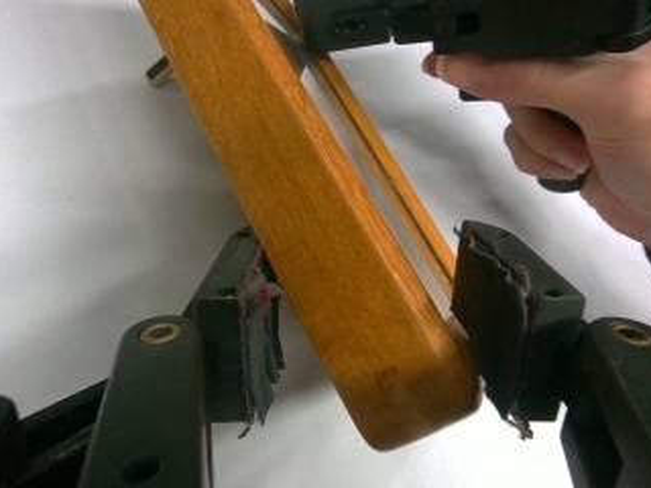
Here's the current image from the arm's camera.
For this image, determine the depth of pixel (267, 127).
about 3.4 inches
How much deeper does pixel (178, 92) sit in the image than pixel (68, 336)?
about 2.3 inches
dist pixel (466, 82) to pixel (178, 92)?
about 4.6 inches
Camera distance of pixel (281, 316)?
about 6.2 inches
Identify whichever of pixel (497, 263) and pixel (60, 230) lies farther from the camera.
pixel (60, 230)
How far is it from pixel (60, 230) over to pixel (497, 263)?
about 5.0 inches
what depth is pixel (466, 82) at
about 6.3 inches
